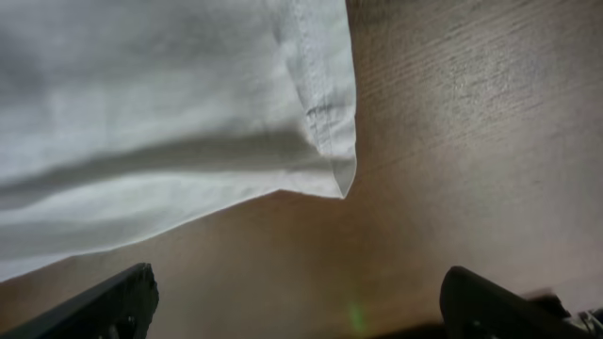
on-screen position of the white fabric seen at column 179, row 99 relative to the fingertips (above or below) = above
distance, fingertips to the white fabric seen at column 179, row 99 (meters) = 0.095
